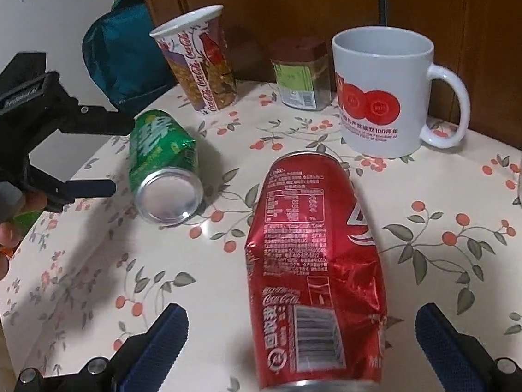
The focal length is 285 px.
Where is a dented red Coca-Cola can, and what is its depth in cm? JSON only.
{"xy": [313, 277], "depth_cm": 14.8}
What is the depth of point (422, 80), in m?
0.188
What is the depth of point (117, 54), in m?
0.458
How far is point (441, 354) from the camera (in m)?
0.083
